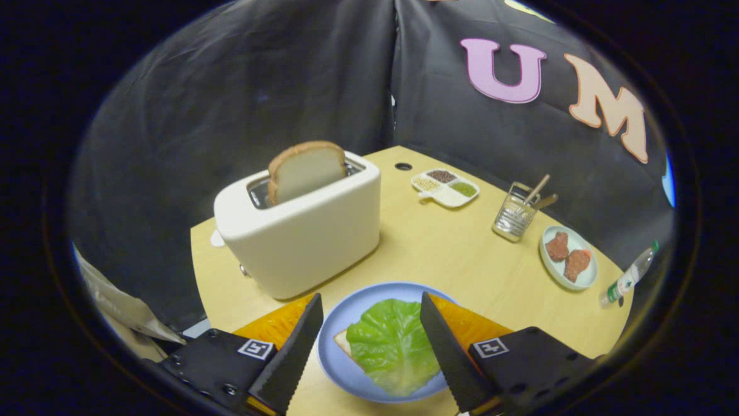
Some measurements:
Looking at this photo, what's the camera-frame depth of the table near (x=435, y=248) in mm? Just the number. 364
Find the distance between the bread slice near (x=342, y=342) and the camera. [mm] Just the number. 193
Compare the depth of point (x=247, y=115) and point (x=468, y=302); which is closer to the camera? point (x=468, y=302)
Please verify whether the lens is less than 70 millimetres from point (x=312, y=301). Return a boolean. False
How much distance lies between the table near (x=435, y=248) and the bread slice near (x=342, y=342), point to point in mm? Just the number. 251
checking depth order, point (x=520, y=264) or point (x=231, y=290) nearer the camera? point (x=231, y=290)
